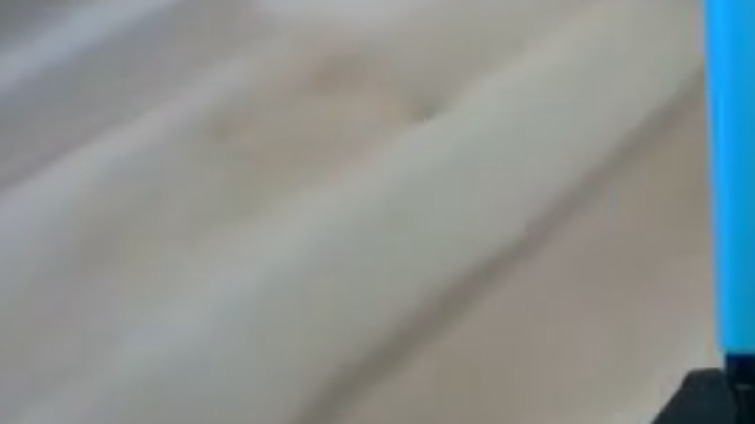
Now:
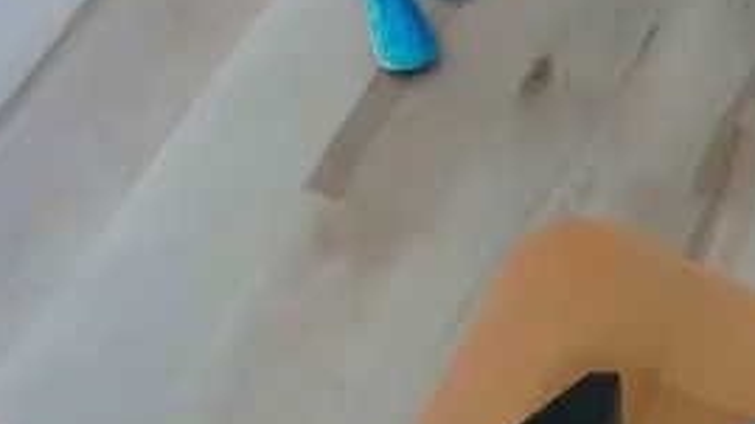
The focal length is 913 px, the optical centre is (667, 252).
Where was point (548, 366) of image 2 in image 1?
out of view
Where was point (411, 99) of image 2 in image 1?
out of view
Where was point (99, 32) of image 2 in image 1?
[645, 179]
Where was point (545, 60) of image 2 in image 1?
out of view
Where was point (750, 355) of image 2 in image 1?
out of view
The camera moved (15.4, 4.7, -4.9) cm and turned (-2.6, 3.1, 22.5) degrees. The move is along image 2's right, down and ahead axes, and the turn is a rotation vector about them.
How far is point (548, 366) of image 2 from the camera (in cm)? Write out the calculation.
Same point in image 1: out of view, so can't triangulate
Depth by eye ~ 26.6 cm
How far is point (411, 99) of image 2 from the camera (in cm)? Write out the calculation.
Same point in image 1: out of view, so can't triangulate
Depth by eye ~ 29.4 cm
